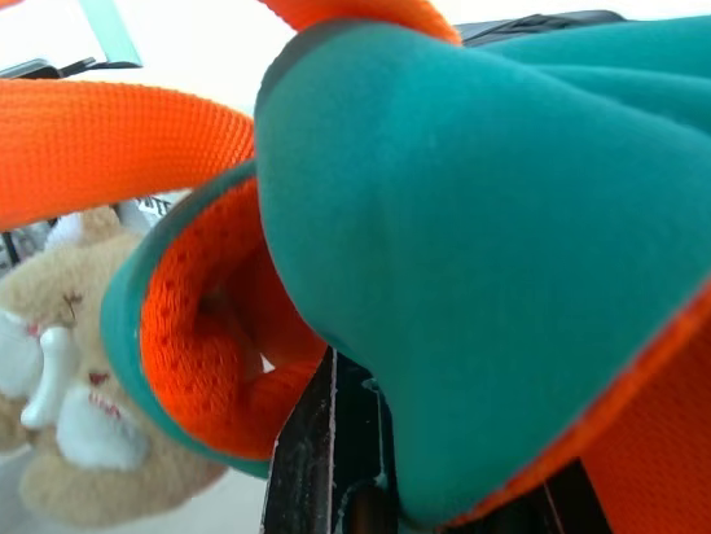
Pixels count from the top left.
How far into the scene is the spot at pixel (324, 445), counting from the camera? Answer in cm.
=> 6.2
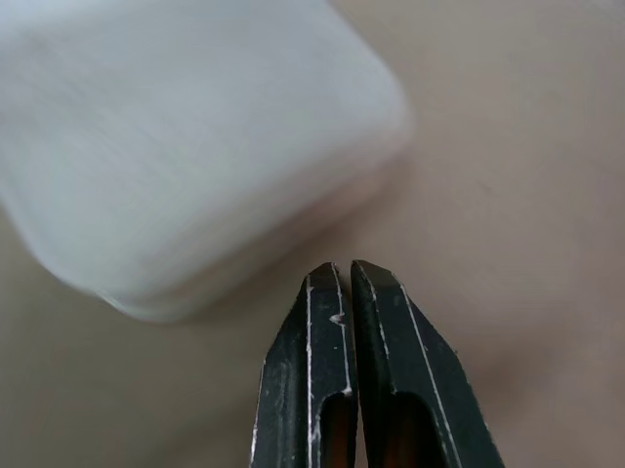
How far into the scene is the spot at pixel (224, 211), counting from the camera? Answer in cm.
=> 8.2
